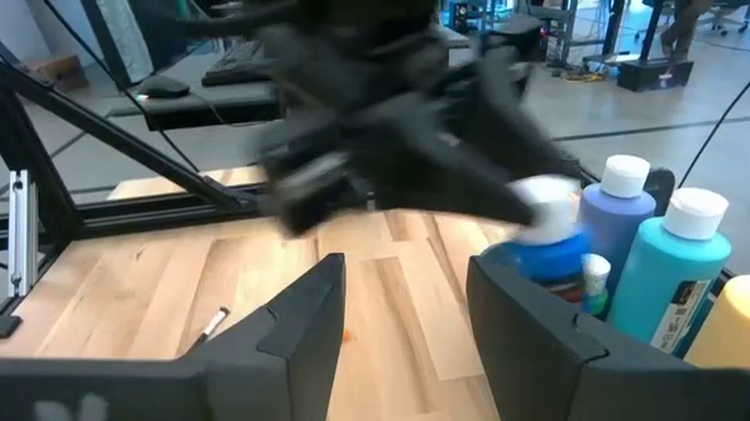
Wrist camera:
**does the tool need to go right to center on the white cap @ column 697, row 207
[A] Yes
[B] No**
A

**Distance between end-effector fingertips and the large teal bottle @ column 679, row 252?
[A] 5 cm
[B] 22 cm
[C] 10 cm**
B

**Q: lateral offset of the yellow bottle @ column 739, row 340 from the end effector's fingertips.
[A] 19 cm to the left
[B] 19 cm to the right**
B

**In the wrist camera, up or down from the end effector centerline, how far is the yellow bottle @ column 739, row 340?
[A] 8 cm up
[B] 8 cm down**
B

